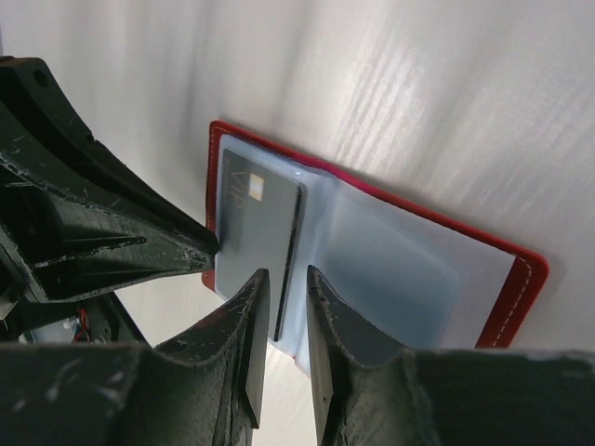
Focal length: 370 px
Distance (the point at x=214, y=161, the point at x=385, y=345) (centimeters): 14.7
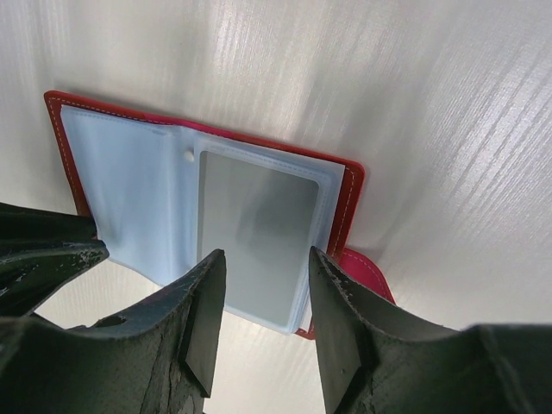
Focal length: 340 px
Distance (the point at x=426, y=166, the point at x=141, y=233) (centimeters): 15.1
